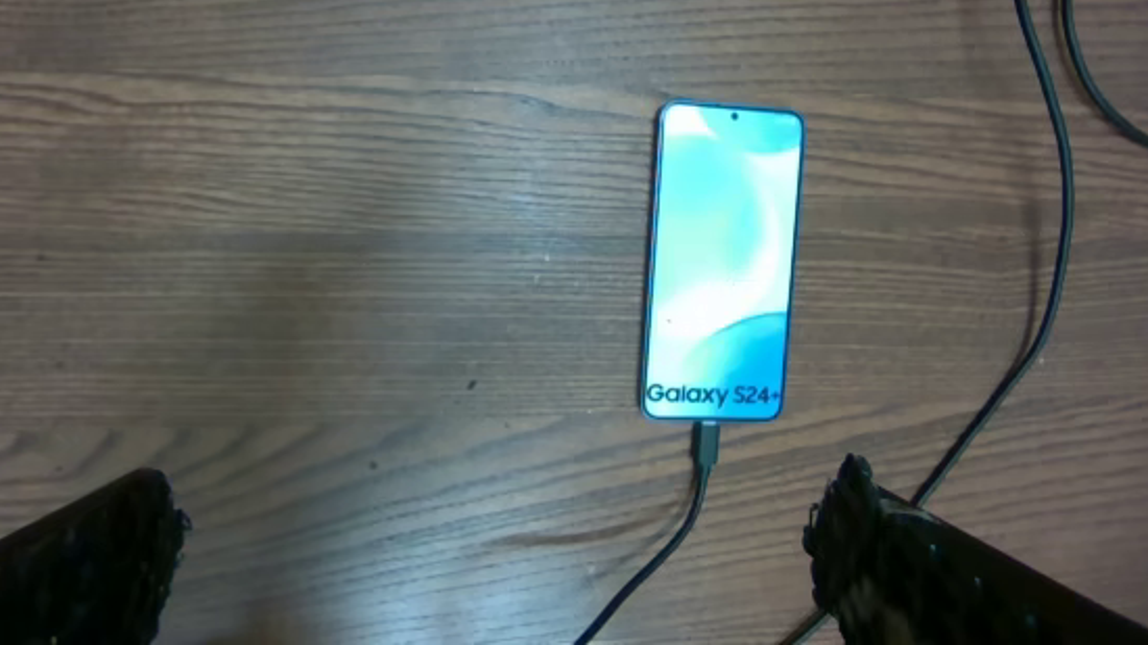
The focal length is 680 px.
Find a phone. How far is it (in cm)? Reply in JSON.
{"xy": [727, 145], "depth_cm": 33.4}
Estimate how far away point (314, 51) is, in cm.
31.3
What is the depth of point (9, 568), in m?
0.066
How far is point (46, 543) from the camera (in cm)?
7.1
